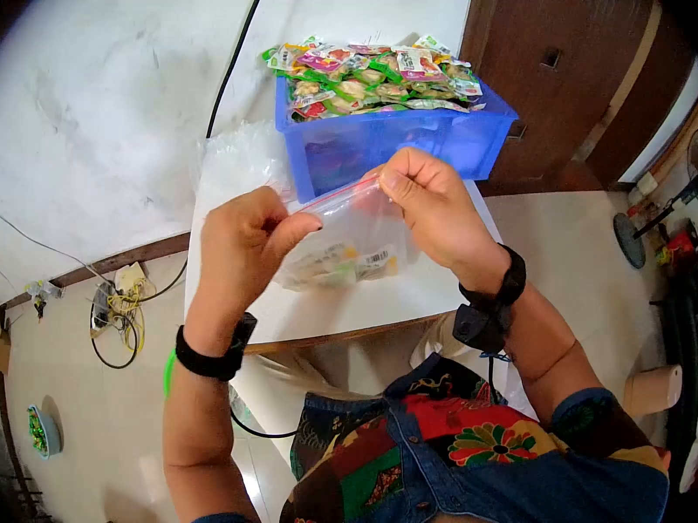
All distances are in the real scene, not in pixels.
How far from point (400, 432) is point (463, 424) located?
6.8cm

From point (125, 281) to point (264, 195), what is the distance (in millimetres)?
1240

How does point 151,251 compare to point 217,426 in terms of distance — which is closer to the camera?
point 217,426

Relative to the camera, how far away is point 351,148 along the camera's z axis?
1.355 ft

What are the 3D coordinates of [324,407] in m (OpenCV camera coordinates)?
(-0.043, 0.253, 0.418)

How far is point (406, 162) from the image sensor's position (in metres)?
0.203

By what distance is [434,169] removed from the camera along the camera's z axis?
0.196 metres

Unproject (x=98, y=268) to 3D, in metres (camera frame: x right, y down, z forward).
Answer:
(-1.280, 0.024, 0.926)

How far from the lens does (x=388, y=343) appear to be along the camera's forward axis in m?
0.882

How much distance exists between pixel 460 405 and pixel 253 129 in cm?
61.6

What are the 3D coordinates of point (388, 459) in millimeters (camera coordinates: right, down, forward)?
(40, 196, 212)

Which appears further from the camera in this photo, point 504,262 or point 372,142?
point 372,142

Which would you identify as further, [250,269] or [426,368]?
[426,368]

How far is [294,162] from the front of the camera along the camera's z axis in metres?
0.400

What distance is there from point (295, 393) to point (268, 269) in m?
0.312

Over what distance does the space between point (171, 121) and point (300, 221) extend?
2.066 feet

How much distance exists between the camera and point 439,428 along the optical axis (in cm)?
23.5

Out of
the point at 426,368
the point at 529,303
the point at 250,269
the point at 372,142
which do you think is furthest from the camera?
the point at 426,368

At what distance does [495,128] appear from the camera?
39.7cm

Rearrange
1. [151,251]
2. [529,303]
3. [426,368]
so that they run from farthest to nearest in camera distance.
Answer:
[151,251]
[426,368]
[529,303]

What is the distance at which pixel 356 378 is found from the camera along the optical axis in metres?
0.835

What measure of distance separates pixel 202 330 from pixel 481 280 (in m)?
0.237

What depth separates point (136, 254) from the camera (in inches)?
37.65
